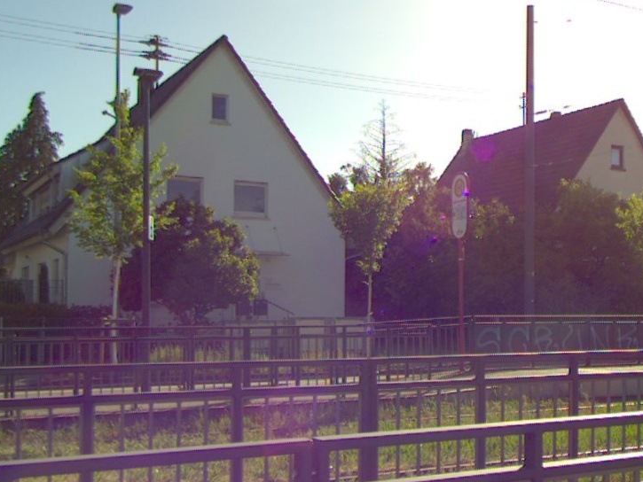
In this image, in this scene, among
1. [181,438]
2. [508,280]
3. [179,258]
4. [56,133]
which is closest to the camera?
[181,438]

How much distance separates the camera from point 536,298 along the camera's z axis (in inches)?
1112

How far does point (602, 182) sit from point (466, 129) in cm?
1101

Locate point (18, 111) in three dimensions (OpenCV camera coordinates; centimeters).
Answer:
(-1774, -731, 5373)

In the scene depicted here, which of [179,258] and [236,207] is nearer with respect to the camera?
[179,258]

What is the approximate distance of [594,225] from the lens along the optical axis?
2921 centimetres

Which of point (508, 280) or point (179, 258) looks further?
point (508, 280)

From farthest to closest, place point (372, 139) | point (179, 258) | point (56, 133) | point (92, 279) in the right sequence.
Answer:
1. point (56, 133)
2. point (372, 139)
3. point (92, 279)
4. point (179, 258)

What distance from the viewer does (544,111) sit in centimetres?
4234

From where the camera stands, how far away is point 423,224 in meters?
31.6

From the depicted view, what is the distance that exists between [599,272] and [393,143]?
1102 centimetres

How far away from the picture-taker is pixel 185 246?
2368 cm

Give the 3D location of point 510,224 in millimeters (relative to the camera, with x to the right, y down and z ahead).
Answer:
(6963, -584, 31587)

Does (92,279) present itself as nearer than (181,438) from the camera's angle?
No

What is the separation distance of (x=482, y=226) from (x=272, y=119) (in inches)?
317

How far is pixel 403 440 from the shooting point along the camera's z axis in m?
8.59

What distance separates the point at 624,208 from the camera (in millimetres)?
27275

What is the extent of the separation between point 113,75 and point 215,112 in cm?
674

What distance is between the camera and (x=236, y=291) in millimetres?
24320

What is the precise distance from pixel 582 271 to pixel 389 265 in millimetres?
7344

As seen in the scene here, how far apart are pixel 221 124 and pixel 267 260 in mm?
4610

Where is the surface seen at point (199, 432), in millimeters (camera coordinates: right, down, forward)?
(-1289, 1963, 9355)

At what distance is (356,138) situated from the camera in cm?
3636
